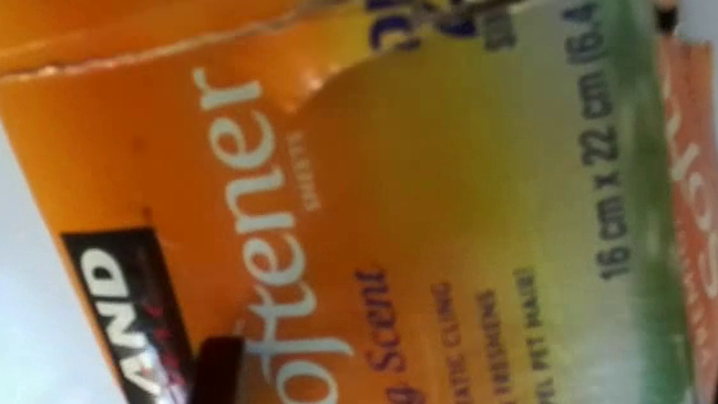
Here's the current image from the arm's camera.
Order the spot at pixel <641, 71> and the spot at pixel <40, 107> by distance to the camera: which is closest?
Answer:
the spot at pixel <641, 71>
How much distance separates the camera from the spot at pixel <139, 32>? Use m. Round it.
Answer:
0.14 metres
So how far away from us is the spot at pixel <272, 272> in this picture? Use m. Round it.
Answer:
0.14 metres
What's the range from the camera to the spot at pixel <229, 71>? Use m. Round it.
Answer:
0.13 metres
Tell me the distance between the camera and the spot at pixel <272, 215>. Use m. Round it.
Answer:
0.14 metres
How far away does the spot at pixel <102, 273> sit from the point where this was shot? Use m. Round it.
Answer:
0.16 metres
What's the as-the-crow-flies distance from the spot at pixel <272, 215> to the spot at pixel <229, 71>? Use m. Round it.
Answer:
0.02 metres
